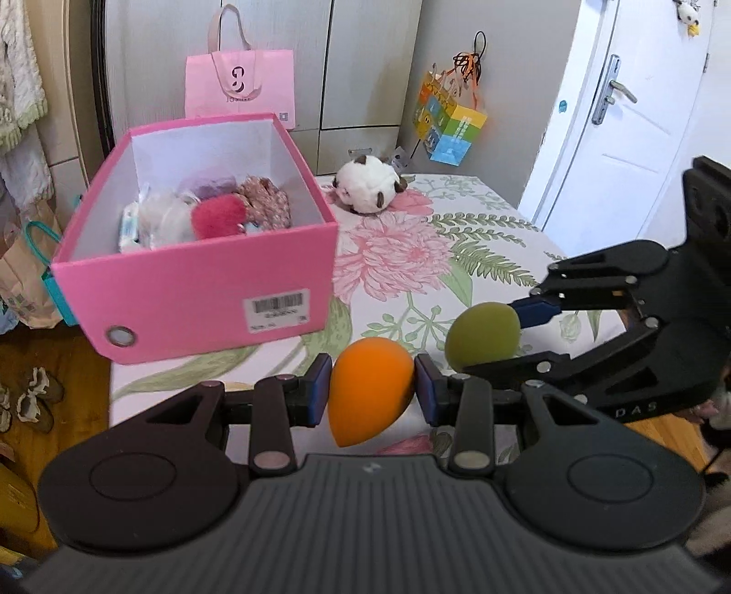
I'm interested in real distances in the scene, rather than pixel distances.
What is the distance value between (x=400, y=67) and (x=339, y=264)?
1.063 meters

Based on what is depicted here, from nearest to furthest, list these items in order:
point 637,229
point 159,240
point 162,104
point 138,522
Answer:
point 138,522
point 159,240
point 162,104
point 637,229

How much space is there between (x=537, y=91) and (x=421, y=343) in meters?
0.756

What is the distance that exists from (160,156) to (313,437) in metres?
0.392

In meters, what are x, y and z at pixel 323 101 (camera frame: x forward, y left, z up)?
(1.041, 0.155, 0.615)

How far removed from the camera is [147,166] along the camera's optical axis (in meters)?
0.367

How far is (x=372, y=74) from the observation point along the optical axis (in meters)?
1.048

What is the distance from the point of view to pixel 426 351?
0.952ft

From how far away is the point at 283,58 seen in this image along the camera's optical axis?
79.7 cm

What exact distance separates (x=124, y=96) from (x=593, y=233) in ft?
5.338

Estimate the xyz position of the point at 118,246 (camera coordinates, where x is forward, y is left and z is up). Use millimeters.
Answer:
(283, 261, 37)

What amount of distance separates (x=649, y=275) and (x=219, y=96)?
973mm

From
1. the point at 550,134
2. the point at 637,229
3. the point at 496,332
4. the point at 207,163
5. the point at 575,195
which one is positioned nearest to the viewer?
the point at 496,332

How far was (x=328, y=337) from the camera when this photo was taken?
28.6cm

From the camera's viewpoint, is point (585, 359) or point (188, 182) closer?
point (585, 359)

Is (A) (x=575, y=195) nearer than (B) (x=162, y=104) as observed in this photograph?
No

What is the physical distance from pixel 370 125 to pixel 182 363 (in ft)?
3.842

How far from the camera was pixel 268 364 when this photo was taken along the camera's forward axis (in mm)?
256

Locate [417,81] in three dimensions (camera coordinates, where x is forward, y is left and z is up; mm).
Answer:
(1105, -181, 746)

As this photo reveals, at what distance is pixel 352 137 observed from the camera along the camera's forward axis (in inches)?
47.14

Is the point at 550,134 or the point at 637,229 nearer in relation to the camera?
the point at 550,134

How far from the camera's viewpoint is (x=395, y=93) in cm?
114.6

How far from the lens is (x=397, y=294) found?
0.338 meters
